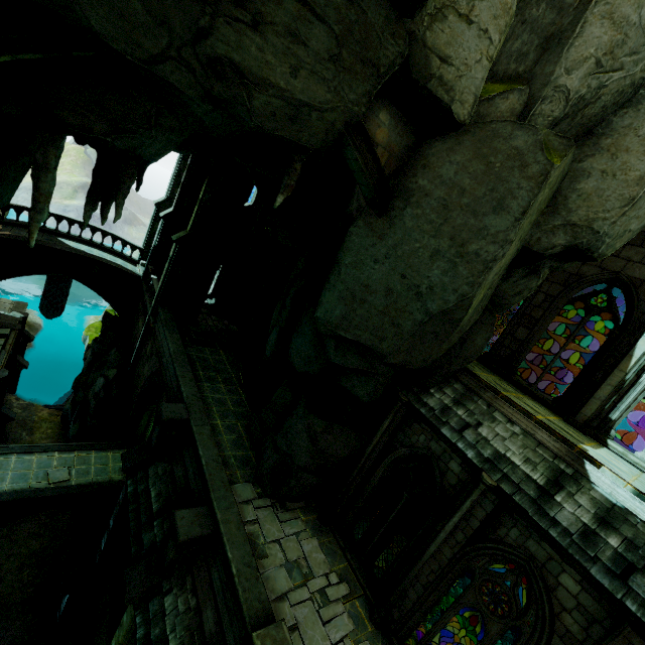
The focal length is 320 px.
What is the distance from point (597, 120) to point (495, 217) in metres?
3.54

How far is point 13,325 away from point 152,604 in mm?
24047

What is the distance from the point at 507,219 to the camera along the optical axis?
7000 mm

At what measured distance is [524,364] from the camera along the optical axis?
2598cm

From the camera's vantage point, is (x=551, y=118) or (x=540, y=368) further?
(x=540, y=368)

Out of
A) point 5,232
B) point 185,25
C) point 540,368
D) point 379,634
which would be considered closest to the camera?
point 185,25

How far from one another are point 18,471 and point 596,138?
24854 mm

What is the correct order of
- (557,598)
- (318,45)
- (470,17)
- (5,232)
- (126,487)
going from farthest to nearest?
(5,232)
(126,487)
(557,598)
(470,17)
(318,45)

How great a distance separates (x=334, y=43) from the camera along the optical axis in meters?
5.38

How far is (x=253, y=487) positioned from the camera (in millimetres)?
11820

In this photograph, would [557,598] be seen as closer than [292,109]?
No

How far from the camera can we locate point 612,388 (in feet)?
31.1

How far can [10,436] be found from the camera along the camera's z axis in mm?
21844

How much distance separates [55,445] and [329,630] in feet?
54.2

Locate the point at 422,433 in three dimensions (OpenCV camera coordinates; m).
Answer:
(3.09, 3.43, 9.94)

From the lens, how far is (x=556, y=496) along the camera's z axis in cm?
760

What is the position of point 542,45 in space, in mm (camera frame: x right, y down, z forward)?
(4918, -6179, 7203)

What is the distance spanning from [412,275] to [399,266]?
1.31 ft

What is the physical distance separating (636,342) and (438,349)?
5.84 meters

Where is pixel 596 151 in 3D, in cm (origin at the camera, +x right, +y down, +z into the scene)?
(643, -401, 758)

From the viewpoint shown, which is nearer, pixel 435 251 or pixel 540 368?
pixel 435 251

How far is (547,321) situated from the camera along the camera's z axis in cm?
1159

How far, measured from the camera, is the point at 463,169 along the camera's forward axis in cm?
718
